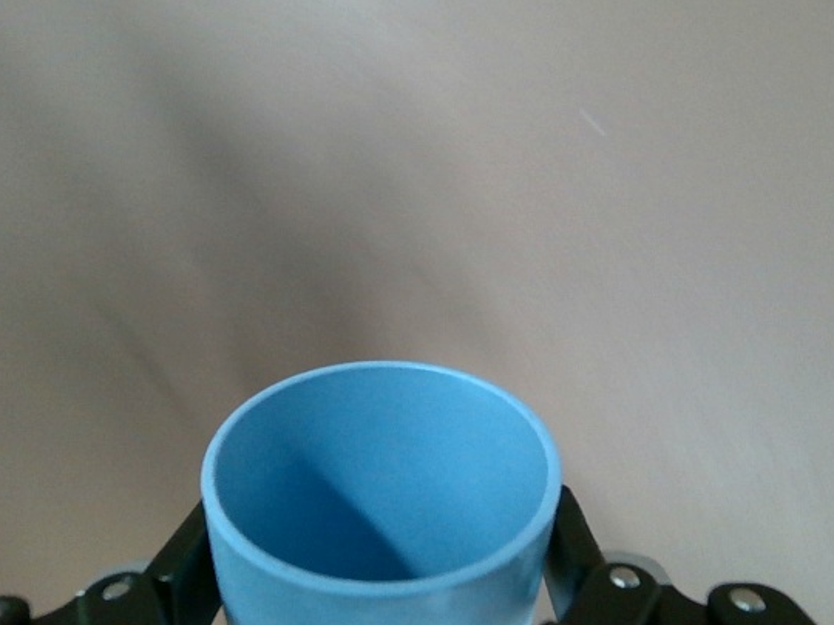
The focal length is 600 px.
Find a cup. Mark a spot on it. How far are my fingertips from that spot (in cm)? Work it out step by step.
Where the fingertips would meet: pixel (389, 506), depth ≈ 16.4 cm
Cup: pixel (382, 494), depth ≈ 16.9 cm
Forward = object depth − fingertip depth = 16.9 − 16.4 = 0.5 cm
Right of the fingertips ≈ -0.2 cm
Down from the fingertips ≈ -0.2 cm
Total distance = √(forward² + right² + down²) = √(0.5² + (-0.2)² + (-0.2)²) = 0.6 cm
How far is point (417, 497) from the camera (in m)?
0.167
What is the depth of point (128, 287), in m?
0.323
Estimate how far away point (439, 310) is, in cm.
29.7
